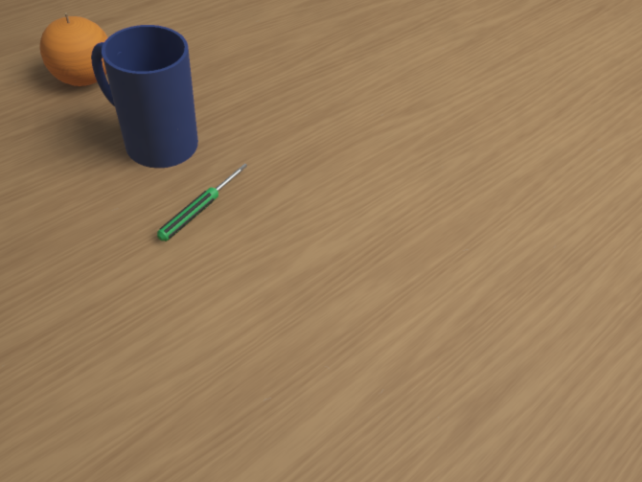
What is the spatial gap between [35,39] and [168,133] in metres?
0.285

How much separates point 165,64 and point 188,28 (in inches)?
7.72

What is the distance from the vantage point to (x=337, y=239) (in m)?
0.502

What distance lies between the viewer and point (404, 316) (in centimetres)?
45.8

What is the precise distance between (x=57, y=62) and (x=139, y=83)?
0.539 feet

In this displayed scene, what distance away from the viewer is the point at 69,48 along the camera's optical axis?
0.548 meters

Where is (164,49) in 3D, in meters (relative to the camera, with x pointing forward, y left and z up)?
(0.508, 0.149, 0.182)

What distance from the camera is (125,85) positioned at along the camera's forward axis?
46.0 cm

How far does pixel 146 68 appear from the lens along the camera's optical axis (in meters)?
0.523

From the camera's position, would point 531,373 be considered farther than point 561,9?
No

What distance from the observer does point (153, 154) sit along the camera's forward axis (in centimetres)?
52.0

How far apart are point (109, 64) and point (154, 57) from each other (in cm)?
7.3

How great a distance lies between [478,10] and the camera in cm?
78.2

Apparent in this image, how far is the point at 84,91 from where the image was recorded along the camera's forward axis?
595mm

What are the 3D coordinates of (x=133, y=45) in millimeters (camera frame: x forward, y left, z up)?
(499, 175, 182)

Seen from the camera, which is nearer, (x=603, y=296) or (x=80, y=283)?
(x=80, y=283)

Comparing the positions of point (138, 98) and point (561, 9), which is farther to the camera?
point (561, 9)

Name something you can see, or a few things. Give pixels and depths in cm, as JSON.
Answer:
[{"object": "mug", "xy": [149, 95], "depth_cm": 46.6}, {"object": "screwdriver", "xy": [194, 209], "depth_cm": 49.1}]
